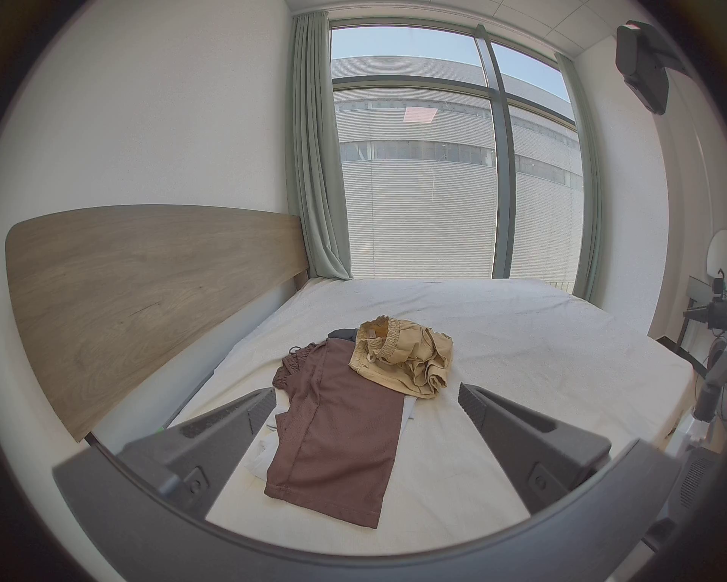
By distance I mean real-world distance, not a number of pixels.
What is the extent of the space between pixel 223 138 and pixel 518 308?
61.72 inches

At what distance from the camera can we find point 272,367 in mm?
499

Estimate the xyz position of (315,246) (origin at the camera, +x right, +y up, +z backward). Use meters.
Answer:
(-0.329, 0.309, -1.306)

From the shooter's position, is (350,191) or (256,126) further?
(350,191)

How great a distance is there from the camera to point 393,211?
1.456m

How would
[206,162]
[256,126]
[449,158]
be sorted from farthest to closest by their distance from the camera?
1. [449,158]
2. [256,126]
3. [206,162]

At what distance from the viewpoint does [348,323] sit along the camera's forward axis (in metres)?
0.767

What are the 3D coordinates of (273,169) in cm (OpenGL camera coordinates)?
(-55.2, 75.4, -102.7)

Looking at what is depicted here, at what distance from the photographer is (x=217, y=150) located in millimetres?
559

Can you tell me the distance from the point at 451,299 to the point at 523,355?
54.1 centimetres

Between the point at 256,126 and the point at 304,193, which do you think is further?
the point at 304,193

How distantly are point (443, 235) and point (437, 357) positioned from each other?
50.32 inches

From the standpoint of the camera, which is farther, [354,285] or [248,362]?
[354,285]

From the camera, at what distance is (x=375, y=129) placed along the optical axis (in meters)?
1.265

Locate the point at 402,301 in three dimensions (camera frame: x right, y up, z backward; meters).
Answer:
(0.203, -0.051, -1.003)

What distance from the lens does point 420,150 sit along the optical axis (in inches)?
51.55

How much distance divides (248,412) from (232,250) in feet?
2.476

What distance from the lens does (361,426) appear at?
1.041ft

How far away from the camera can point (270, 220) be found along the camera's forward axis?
934 millimetres

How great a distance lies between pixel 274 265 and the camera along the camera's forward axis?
0.969 m

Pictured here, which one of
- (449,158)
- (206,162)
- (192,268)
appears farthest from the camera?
(449,158)

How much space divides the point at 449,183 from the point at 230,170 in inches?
58.72

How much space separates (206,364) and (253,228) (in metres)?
0.591
